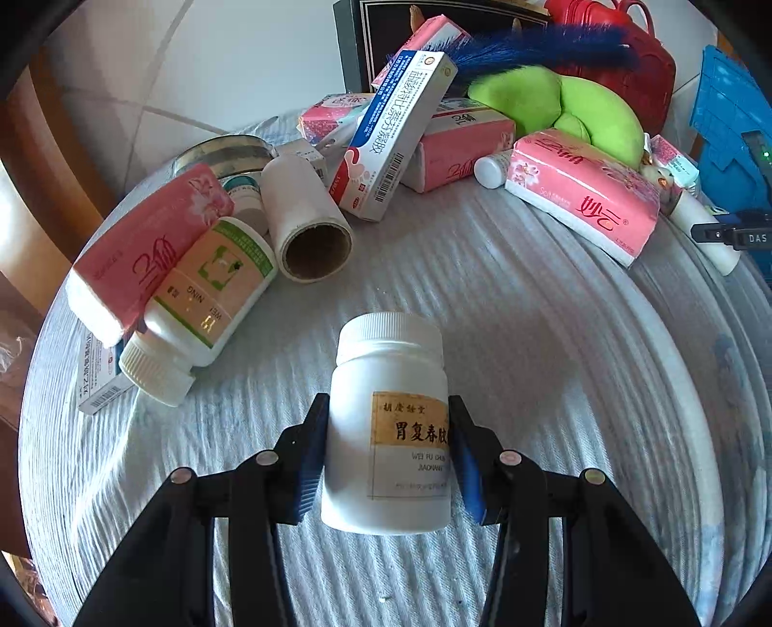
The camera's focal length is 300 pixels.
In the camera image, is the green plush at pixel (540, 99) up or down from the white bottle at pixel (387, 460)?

up

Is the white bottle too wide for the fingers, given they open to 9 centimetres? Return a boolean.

false

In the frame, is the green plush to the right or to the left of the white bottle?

right

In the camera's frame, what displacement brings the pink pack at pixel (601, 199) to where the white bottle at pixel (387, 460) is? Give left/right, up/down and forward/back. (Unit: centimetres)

left 14.2, then down 12.4, then back 6.1

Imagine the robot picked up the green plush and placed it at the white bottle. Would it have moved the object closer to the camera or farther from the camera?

closer

